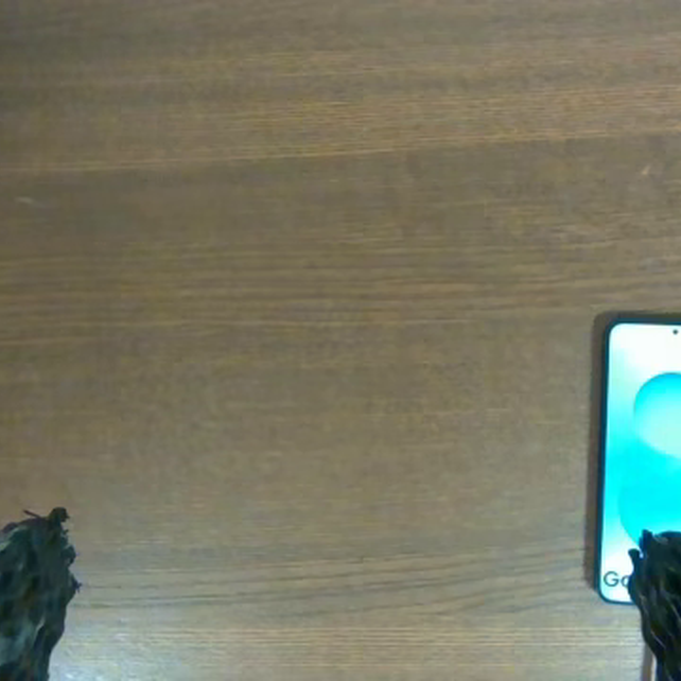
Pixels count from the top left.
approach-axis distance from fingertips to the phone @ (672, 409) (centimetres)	22.0
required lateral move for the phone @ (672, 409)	right
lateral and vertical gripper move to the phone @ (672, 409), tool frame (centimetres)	right: 17.3; down: 11.2
